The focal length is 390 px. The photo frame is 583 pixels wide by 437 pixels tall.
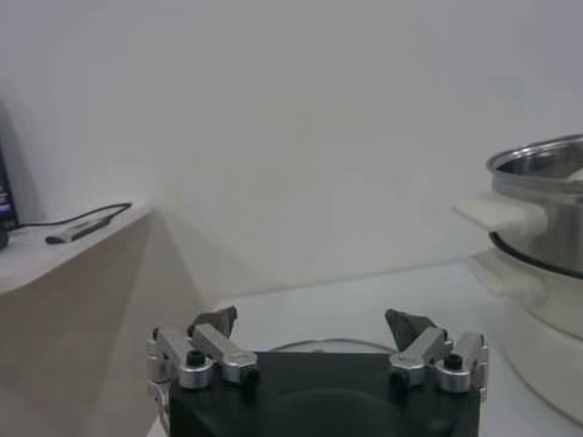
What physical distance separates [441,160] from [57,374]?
2.853ft

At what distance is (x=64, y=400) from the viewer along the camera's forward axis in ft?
2.729

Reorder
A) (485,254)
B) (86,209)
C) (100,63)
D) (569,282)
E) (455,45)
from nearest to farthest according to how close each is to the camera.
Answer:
(569,282), (485,254), (455,45), (100,63), (86,209)

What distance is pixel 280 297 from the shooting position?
0.694 meters

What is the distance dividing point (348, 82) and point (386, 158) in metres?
0.140

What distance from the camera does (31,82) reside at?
67.7cm

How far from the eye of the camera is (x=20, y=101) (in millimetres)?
685

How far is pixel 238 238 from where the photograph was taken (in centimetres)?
71.4

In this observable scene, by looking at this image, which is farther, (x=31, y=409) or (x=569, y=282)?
(x=31, y=409)

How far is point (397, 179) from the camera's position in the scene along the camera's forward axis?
66.8cm

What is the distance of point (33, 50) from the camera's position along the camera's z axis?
26.19 inches

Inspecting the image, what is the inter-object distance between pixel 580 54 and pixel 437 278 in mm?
418

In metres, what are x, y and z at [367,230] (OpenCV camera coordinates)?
(0.135, 0.022, 0.692)

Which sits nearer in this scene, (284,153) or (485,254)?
(485,254)

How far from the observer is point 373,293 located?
644 millimetres

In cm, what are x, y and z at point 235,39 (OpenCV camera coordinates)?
(-9.1, -29.1, 63.8)

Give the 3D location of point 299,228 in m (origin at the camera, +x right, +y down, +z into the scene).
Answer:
(0.015, 0.018, 0.701)

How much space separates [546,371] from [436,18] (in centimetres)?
52.4

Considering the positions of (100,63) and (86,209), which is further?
(86,209)

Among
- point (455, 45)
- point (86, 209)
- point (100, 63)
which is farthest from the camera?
point (86, 209)

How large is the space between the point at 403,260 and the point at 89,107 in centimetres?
61.3

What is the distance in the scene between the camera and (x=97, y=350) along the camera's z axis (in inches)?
31.27

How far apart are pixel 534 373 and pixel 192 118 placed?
596 millimetres
